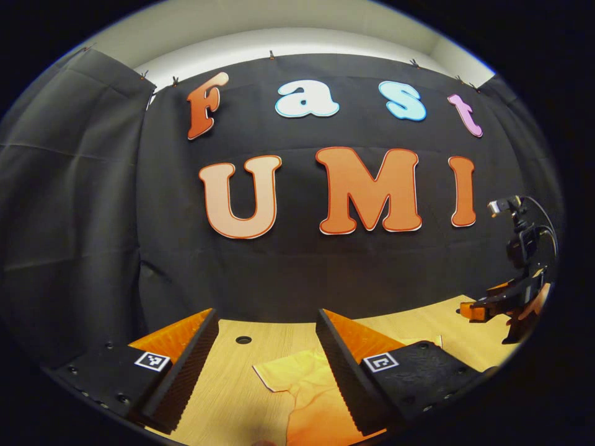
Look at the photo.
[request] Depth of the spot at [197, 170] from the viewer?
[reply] approximately 65.3 cm
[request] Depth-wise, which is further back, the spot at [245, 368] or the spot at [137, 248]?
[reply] the spot at [137, 248]
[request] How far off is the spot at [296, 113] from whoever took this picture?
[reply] approximately 62.4 cm
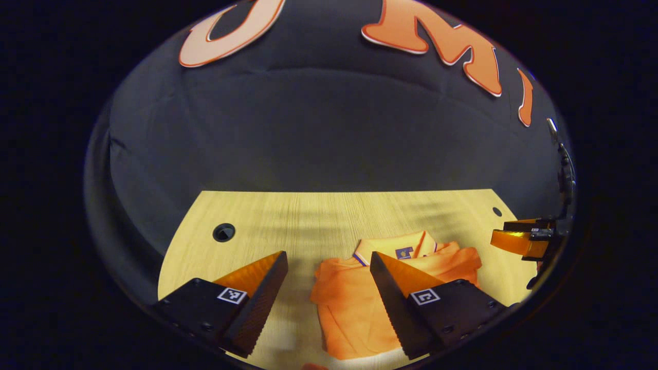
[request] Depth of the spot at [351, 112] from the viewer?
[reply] approximately 24.5 cm
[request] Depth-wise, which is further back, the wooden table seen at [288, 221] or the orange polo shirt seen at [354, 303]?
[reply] the wooden table
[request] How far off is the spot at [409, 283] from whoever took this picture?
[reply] approximately 8.1 cm
